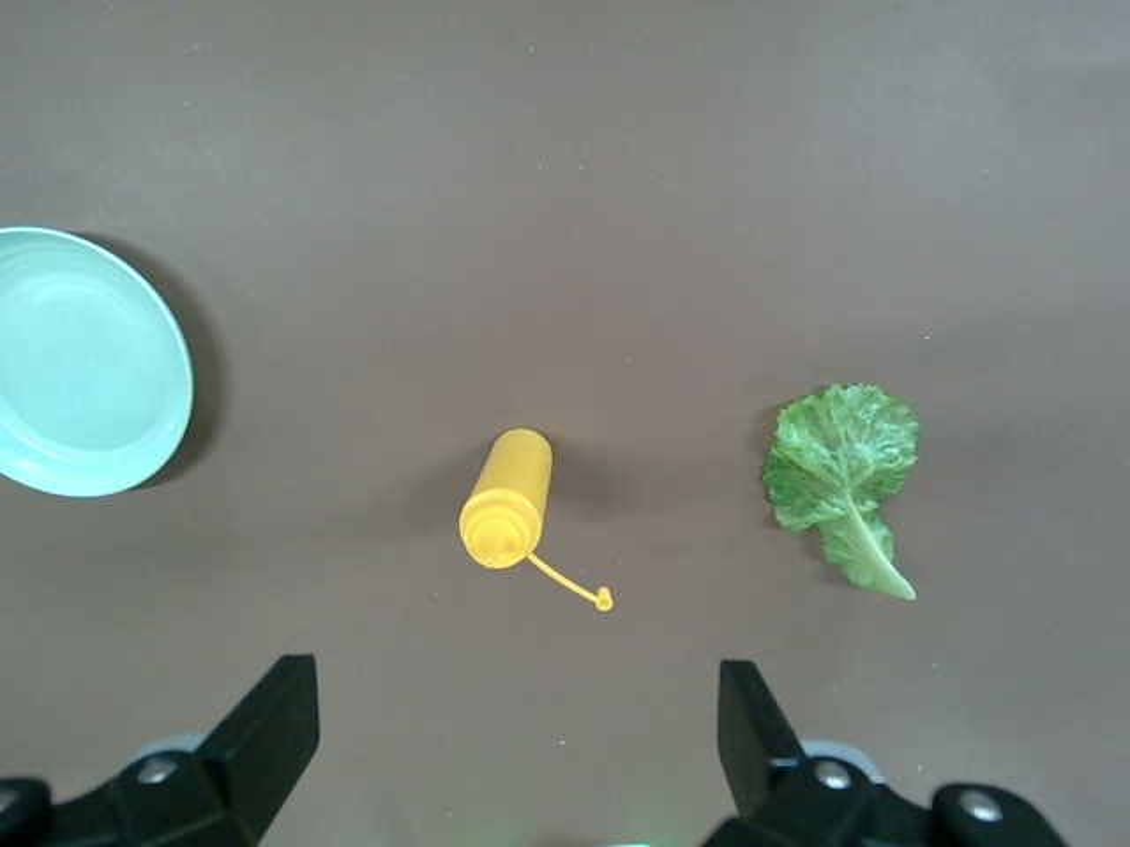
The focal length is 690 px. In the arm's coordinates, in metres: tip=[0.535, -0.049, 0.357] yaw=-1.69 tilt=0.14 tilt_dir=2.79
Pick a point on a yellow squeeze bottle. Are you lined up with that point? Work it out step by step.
Yellow squeeze bottle: at (504, 512)
Going straight down, the gripper lands at: (565, 384)
Gap right in the picture ≈ -0.031 m
Gap up in the picture ≈ -0.044 m
Picture right, in the arm's axes = (cos(yaw), sin(yaw)) = (cos(-1.69), sin(-1.69)) = (-0.119, -0.993)
Picture up, in the arm's axes = (-sin(yaw), cos(yaw)) = (0.993, -0.119)
Move = gap right × picture right + gap up × picture up = -0.031 × (-0.119, -0.993) + (-0.044) × (0.993, -0.119) = (-0.040, 0.036) m
New position = tip + move = (0.535, -0.049) + (-0.040, 0.036) = (0.495, -0.013) m
Distance to move = √((-0.040)² + 0.036²) = 0.054 m
Lined up (within 0.02 m)? 0.054 ≥ 0.02, so no
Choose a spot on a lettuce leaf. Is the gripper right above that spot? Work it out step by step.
Lettuce leaf: at (841, 454)
Going straight down, the gripper lands at: (565, 384)
Gap right in the picture ≈ 0.205 m
Gap up in the picture ≈ -0.051 m
Picture right, in the arm's axes = (cos(yaw), sin(yaw)) = (cos(-1.69), sin(-1.69)) = (-0.119, -0.993)
Picture up, in the arm's axes = (-sin(yaw), cos(yaw)) = (0.993, -0.119)
Move = gap right × picture right + gap up × picture up = 0.205 × (-0.119, -0.993) + (-0.051) × (0.993, -0.119) = (-0.075, -0.197) m
New position = tip + move = (0.535, -0.049) + (-0.075, -0.197) = (0.460, -0.246) m
Distance to move = √((-0.075)² + (-0.197)²) = 0.211 m
Lined up (within 0.02 m)? 0.211 ≥ 0.02, so no
